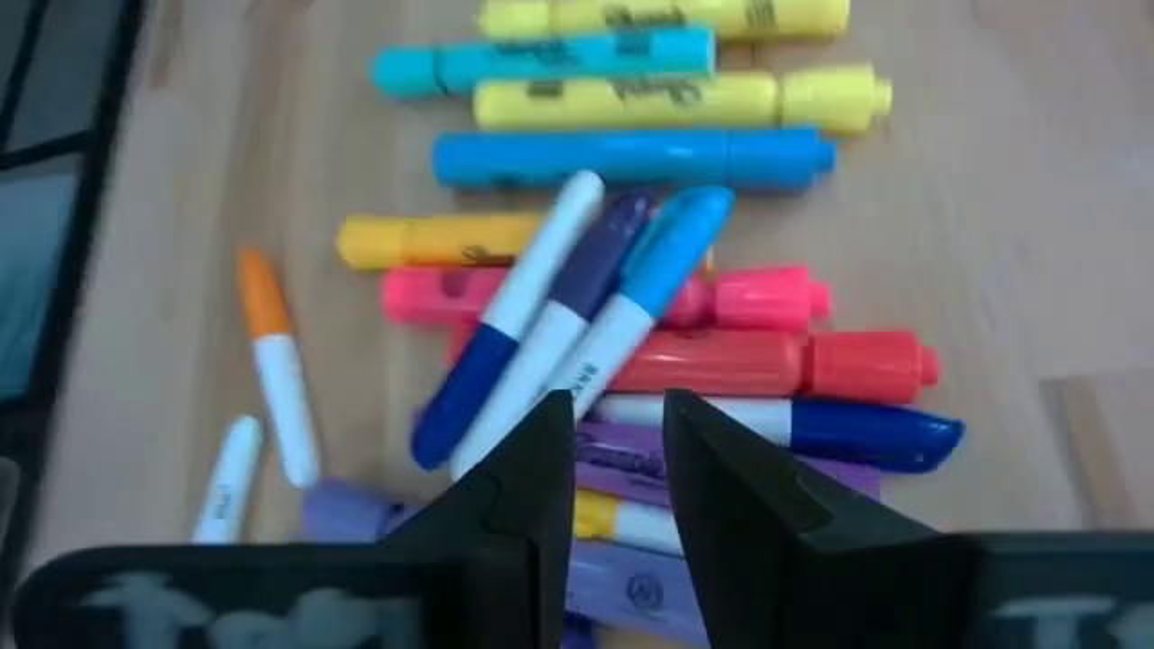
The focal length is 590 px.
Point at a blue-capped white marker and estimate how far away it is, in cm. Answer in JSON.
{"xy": [668, 255], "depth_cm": 14.5}
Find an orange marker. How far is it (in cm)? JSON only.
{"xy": [265, 314], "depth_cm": 19.6}
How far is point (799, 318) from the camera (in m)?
0.15
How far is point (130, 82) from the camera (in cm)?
26.9
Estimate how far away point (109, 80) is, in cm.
27.3
